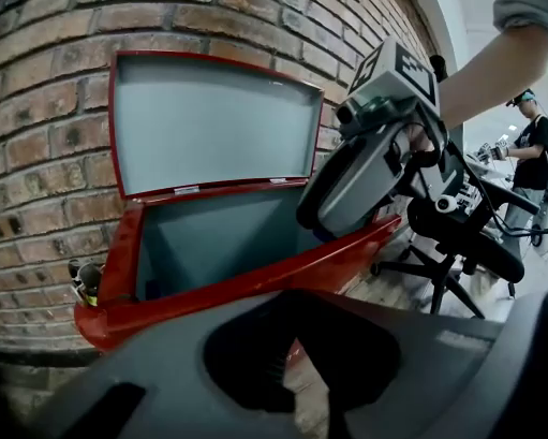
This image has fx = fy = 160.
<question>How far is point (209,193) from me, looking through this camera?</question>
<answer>23.5 cm.</answer>
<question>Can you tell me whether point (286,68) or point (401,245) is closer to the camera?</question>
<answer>Point (286,68).</answer>
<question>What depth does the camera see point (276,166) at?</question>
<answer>30.9 cm.</answer>
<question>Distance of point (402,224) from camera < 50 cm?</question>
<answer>No.</answer>
